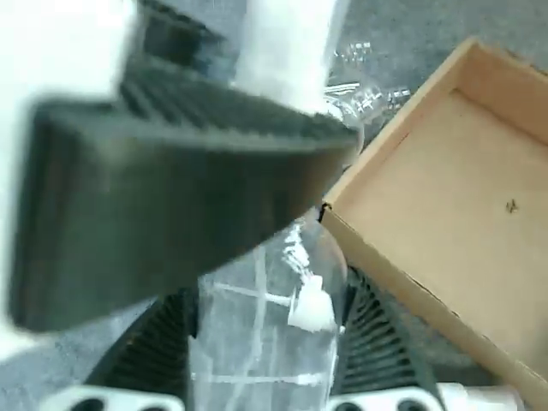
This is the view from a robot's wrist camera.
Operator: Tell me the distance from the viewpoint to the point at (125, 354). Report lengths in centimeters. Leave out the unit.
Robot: 8.4
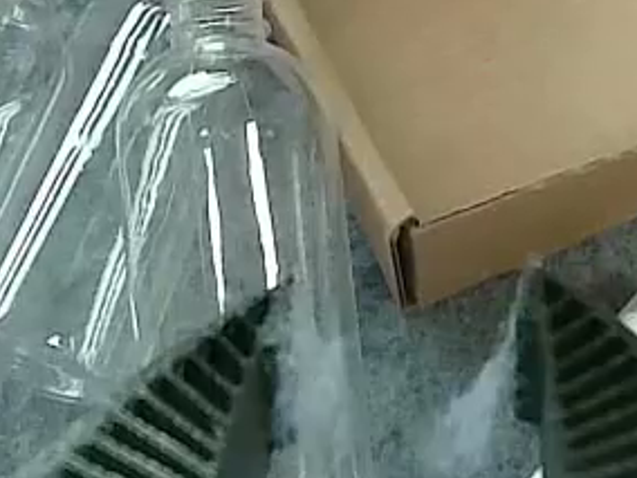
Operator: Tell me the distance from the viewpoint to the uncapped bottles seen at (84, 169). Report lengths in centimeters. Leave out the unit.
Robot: 24.8
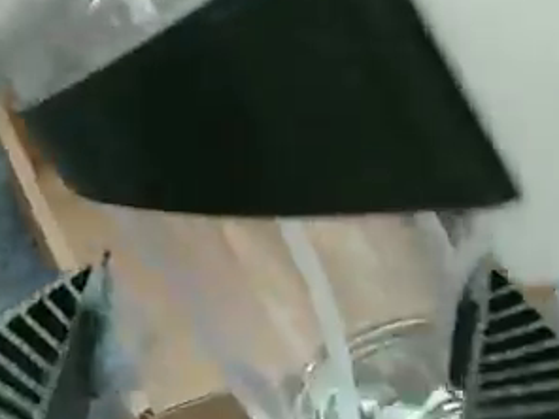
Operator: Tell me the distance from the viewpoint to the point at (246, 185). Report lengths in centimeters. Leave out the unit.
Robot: 7.5
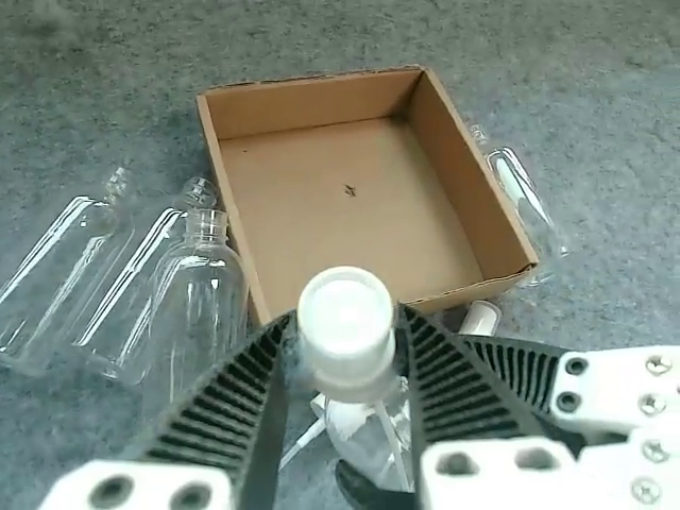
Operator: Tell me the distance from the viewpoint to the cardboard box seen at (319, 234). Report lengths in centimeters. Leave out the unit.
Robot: 27.0
